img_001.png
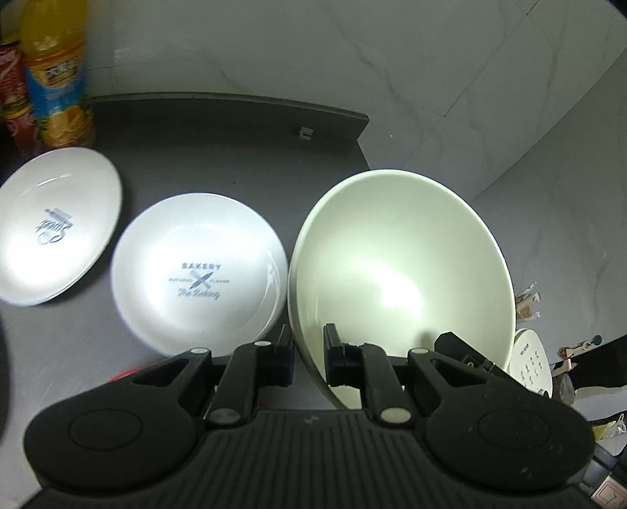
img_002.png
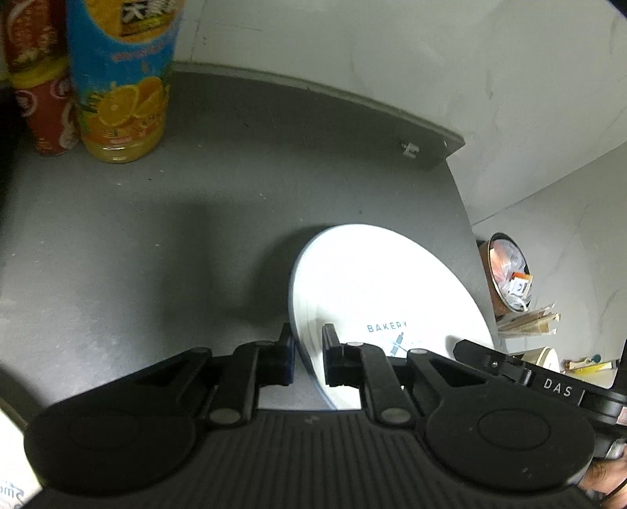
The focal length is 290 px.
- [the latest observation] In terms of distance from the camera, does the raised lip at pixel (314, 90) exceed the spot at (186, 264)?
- yes
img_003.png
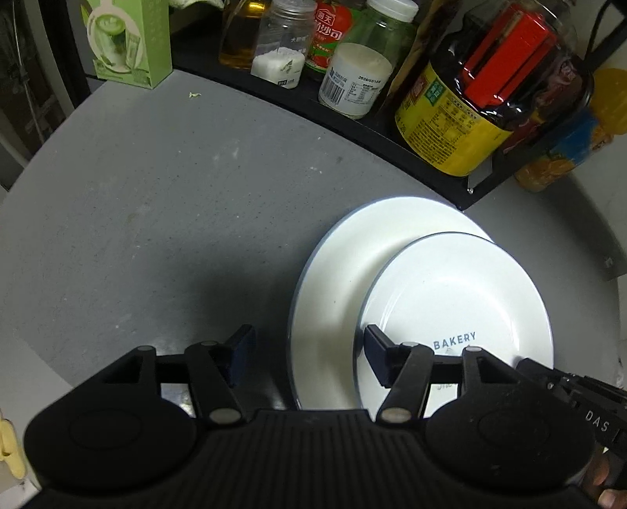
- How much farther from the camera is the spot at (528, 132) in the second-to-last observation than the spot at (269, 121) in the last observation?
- 5.7 inches
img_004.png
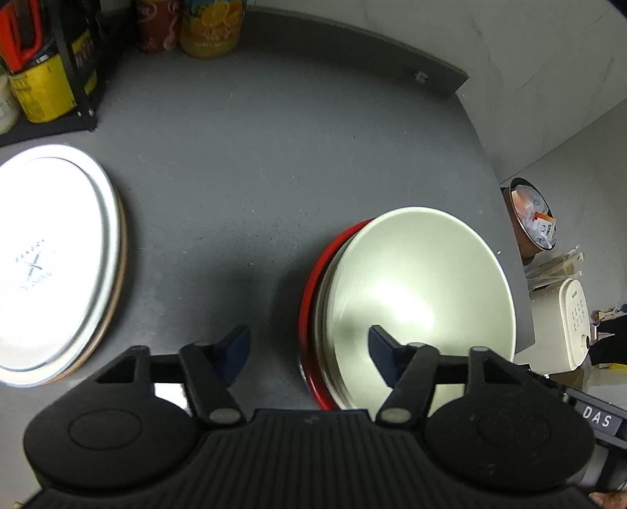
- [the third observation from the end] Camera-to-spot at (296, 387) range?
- 8.4 inches
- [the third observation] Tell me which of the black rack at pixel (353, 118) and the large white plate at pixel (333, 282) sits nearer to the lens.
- the large white plate
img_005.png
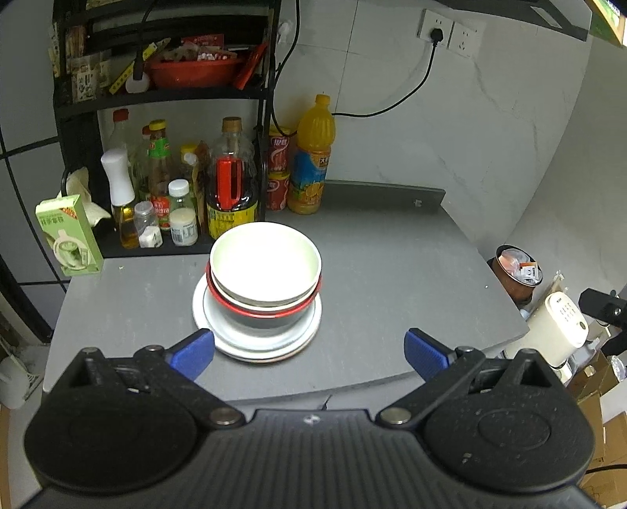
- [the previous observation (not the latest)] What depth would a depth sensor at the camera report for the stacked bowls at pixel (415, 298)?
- 8.4 inches
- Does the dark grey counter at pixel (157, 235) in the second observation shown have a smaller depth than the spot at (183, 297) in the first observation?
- yes
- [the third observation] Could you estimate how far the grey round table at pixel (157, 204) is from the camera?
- 7.4 inches
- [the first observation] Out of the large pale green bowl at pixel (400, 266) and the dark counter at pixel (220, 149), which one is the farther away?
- the dark counter
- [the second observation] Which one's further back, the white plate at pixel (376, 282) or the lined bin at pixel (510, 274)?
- the lined bin
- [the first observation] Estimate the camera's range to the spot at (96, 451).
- 1.5 inches
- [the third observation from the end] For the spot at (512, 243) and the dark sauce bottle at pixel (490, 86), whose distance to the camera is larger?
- the spot at (512, 243)
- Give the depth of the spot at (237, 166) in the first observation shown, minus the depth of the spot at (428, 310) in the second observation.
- 6.3 inches
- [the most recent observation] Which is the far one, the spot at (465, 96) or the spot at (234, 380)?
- the spot at (465, 96)
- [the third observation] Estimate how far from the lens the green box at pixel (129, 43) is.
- 6.5 inches
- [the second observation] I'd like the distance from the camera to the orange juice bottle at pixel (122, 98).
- 5.3 inches
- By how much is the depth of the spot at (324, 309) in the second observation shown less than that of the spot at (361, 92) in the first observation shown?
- 9.2 inches
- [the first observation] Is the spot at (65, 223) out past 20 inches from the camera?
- no
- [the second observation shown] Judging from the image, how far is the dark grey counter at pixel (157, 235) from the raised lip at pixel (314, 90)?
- 8.2 inches
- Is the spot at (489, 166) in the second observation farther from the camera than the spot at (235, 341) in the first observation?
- yes
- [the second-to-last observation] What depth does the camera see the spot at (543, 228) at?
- 23.7 inches
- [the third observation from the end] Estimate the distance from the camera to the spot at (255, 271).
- 7.6 inches
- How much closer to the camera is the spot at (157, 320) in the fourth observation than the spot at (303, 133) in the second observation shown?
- 4.0 inches
